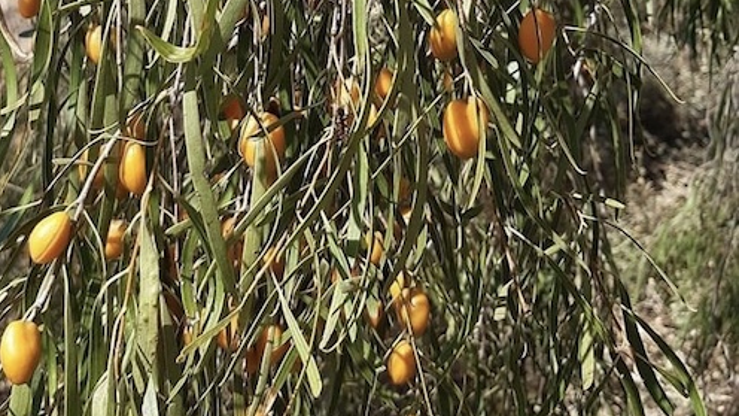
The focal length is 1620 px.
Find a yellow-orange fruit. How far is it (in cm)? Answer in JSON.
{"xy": [262, 142], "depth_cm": 42.2}
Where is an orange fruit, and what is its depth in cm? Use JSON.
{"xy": [20, 351], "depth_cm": 39.5}
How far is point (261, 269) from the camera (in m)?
0.407
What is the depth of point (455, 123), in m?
0.409
